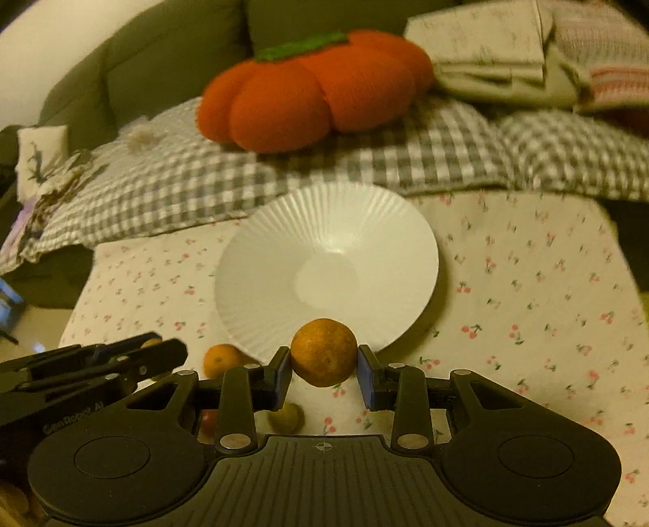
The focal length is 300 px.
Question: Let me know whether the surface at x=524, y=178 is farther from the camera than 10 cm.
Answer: Yes.

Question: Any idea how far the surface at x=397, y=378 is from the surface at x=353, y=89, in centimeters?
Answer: My estimate is 32.0 cm.

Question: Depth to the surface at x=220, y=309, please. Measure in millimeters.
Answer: Roughly 268 mm.

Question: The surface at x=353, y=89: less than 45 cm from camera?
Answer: Yes.

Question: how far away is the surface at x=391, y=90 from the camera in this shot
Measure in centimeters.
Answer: Estimated at 29.7 cm.

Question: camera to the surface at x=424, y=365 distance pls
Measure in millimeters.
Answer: Approximately 235 mm.

